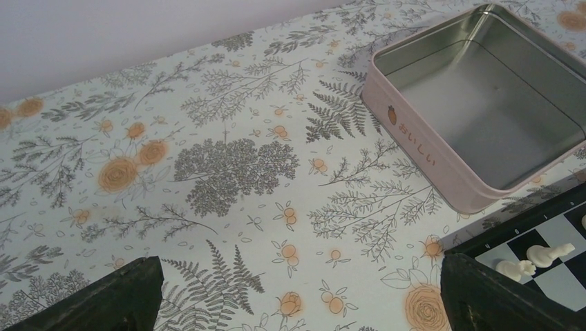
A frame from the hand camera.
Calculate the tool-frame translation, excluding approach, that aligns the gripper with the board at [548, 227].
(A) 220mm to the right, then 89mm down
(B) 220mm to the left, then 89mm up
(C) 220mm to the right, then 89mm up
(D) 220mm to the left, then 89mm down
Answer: (A)
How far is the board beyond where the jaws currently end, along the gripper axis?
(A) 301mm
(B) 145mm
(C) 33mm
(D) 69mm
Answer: (B)
